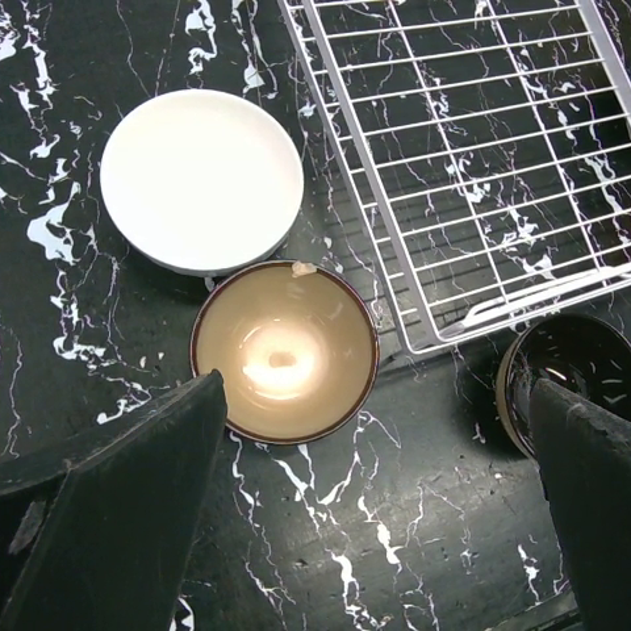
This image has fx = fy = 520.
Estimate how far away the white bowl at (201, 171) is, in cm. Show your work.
Real span ≈ 11.5 cm
Edge pixels: (110, 136), (289, 225)
Apparent span = √((289 - 110)² + (225 - 136)²) = 200 px
Distance = focal length × real span / apparent span = 520 × 11.5 / 200 = 29.9 cm
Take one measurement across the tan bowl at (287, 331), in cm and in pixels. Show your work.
Real span ≈ 11.0 cm
Edge pixels: (235, 275), (338, 426)
Apparent span = √((338 - 235)² + (426 - 275)²) = 183 px
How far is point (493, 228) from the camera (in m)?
0.427
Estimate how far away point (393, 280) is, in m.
0.394
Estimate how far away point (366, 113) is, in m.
0.418
